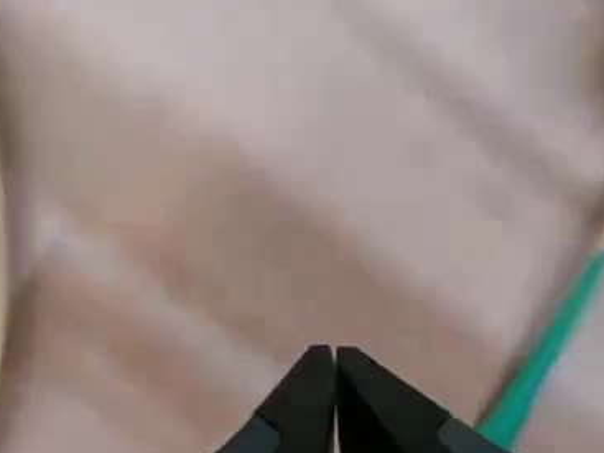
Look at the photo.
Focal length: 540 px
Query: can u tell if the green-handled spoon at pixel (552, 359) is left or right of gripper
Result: The answer is right.
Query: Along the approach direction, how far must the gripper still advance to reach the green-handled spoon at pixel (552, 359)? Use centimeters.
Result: About 3.6 cm along the axis.
